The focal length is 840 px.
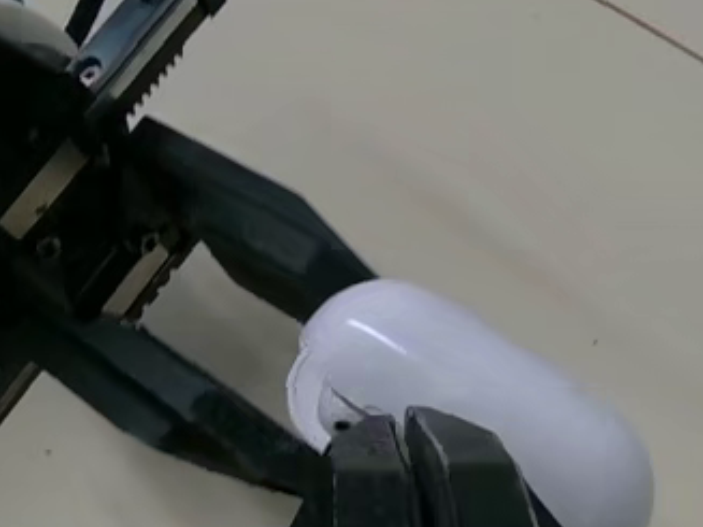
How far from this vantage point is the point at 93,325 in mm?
146

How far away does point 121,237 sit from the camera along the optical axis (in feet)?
0.54

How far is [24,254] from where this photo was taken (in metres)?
0.15

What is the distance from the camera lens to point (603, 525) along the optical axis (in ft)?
0.33

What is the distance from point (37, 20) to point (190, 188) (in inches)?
1.72

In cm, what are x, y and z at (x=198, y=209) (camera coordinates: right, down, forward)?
(-2.8, -1.0, 15.6)

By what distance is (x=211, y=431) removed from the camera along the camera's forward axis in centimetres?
13.2

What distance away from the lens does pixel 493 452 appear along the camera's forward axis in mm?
78

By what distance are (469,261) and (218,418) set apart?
154mm

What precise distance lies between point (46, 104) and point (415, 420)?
9.4cm

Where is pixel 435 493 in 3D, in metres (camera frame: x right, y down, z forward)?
(0.008, 0.021, 0.073)

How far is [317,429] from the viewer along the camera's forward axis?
0.12 meters

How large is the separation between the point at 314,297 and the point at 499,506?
0.253ft

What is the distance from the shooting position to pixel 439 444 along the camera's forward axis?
0.263 ft

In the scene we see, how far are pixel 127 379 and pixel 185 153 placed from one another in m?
0.05

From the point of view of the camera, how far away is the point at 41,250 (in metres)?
0.15

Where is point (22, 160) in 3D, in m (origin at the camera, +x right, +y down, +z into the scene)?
(-0.056, -0.018, 0.144)

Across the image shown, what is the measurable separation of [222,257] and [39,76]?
45mm
